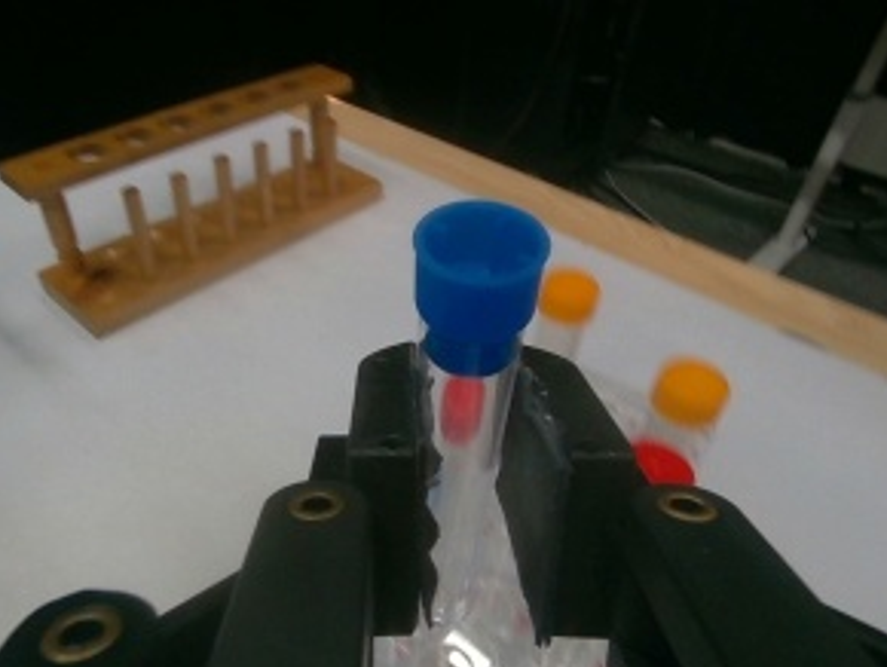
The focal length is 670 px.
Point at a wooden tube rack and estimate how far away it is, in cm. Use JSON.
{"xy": [114, 283], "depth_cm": 40.0}
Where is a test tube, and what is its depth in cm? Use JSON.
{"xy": [481, 237], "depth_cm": 6.7}
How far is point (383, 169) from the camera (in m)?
0.554
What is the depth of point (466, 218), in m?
0.067
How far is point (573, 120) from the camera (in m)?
1.670
